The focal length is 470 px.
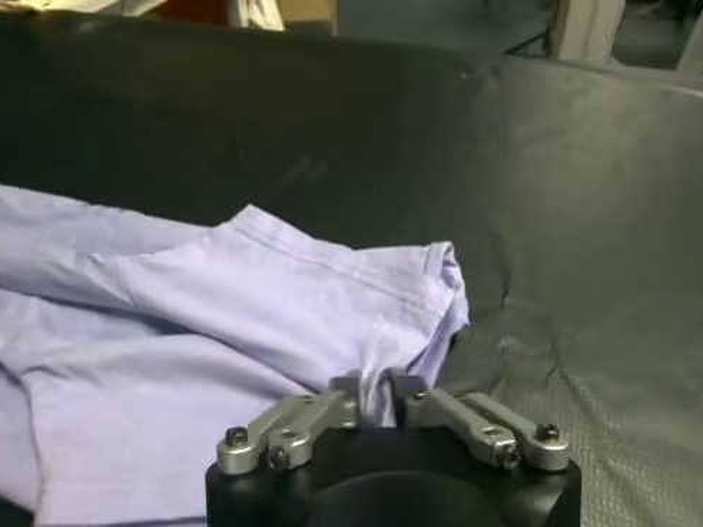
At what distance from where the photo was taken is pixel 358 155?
41.7 centimetres

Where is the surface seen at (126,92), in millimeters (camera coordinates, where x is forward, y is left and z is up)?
(527, 251, 191)

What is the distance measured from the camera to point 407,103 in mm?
475

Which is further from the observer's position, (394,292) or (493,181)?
(493,181)

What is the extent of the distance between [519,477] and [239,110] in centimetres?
43.9

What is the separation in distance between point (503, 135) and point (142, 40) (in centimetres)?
49.5

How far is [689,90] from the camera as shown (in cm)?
46.4

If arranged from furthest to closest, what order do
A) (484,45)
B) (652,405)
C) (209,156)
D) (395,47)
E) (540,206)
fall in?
(484,45), (395,47), (209,156), (540,206), (652,405)

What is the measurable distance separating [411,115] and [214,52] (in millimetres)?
289

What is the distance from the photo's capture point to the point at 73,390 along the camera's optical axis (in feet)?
0.84

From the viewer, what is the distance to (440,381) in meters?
0.26

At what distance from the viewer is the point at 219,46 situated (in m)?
0.60

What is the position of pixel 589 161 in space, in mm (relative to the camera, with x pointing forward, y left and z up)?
(394, -200, 86)

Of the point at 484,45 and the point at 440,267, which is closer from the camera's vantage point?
the point at 440,267

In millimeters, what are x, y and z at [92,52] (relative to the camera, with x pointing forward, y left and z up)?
(609, 335, 273)

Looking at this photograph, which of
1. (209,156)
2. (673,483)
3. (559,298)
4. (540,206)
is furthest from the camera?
(209,156)

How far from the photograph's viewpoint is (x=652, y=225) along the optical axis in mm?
337

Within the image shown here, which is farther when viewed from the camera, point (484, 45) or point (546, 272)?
point (484, 45)

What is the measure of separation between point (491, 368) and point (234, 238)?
178 millimetres

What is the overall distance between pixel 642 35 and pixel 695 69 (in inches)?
66.00

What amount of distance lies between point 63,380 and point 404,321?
0.633 ft

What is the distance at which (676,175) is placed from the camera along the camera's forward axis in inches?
14.79

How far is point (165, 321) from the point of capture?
28.1 cm
